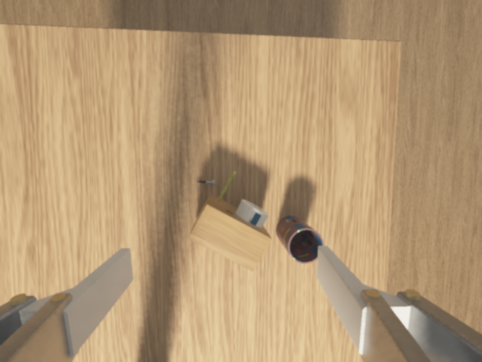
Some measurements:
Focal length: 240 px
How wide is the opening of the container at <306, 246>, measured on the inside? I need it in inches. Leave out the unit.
2
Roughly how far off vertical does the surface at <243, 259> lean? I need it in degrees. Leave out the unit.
90
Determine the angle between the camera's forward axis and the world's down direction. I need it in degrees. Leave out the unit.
7
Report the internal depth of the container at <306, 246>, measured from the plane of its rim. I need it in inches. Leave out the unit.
3
